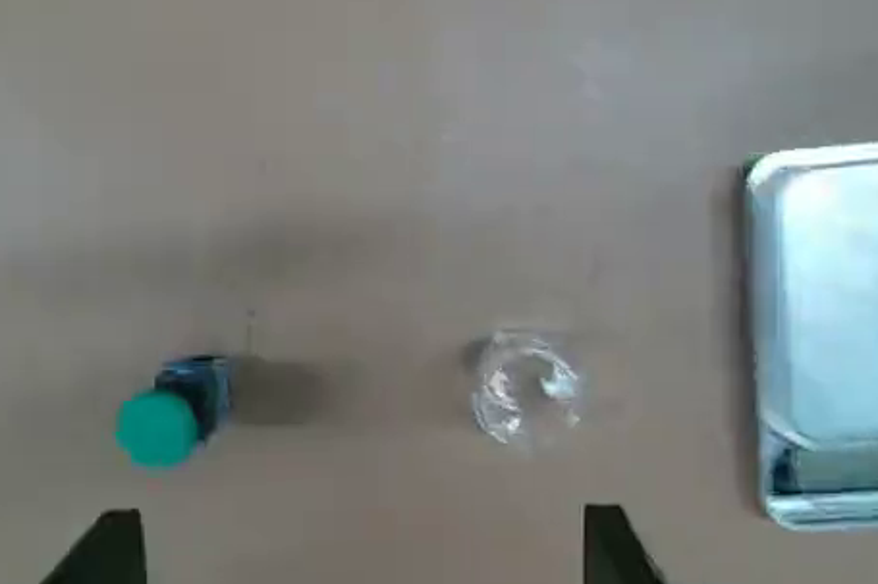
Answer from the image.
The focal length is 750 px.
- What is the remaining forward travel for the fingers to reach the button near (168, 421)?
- 18.4 cm
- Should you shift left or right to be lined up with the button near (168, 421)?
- left
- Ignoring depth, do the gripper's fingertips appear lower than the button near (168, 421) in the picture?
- yes
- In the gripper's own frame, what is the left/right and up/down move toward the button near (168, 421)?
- 10.4 cm to the left, 4.6 cm down
